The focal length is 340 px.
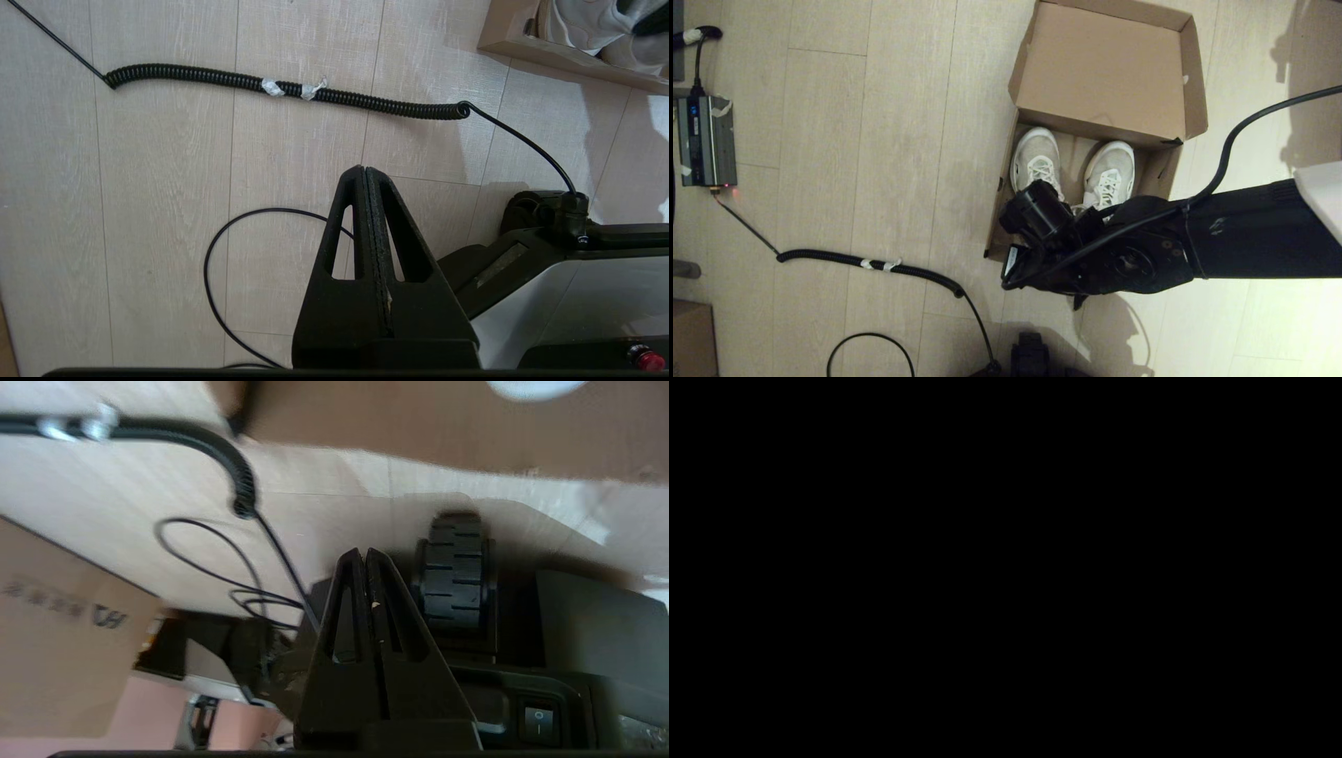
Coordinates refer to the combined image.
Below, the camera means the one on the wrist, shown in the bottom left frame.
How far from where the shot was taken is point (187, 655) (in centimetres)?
105.7

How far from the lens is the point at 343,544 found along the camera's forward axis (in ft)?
1.642

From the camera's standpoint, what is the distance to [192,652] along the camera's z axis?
3.474 feet

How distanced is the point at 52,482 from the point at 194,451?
0.304 m

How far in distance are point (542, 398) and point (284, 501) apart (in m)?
0.292

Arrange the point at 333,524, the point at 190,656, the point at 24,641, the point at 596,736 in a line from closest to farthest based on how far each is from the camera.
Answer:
the point at 596,736, the point at 333,524, the point at 24,641, the point at 190,656

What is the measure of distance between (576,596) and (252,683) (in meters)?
0.873

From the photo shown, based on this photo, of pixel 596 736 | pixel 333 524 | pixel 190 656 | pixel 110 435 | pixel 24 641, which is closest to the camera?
pixel 596 736

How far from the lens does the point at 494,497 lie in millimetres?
348

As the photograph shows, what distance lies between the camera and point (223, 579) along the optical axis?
788mm

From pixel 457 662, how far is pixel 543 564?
232 millimetres

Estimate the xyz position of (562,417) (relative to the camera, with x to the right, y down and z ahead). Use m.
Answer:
(0.169, -0.114, 0.249)

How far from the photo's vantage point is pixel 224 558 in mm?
675

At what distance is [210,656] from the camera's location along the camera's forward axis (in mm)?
1040

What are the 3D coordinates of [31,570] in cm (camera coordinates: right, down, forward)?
(-67.9, -0.1, 74.4)

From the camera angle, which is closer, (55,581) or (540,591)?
(540,591)

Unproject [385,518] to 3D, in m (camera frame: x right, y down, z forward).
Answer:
(0.061, -0.066, 0.421)

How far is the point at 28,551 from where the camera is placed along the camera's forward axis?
0.736 meters

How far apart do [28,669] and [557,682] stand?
1.017m

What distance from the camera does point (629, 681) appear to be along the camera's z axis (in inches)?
11.51

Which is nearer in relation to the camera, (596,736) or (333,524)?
(596,736)

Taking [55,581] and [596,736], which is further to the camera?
[55,581]

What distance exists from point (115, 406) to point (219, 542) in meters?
0.296
